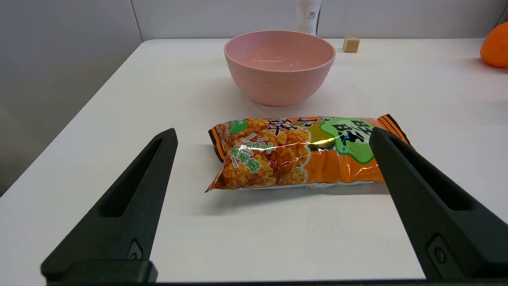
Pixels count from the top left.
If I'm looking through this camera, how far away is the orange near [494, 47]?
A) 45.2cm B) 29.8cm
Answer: A
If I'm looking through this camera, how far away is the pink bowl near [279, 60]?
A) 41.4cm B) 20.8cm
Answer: A
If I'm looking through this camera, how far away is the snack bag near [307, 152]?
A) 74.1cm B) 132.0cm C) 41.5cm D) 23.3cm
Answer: D
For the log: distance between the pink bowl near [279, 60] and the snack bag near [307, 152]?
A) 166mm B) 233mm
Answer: B
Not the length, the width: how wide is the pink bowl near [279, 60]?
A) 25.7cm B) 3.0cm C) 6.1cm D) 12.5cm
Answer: D
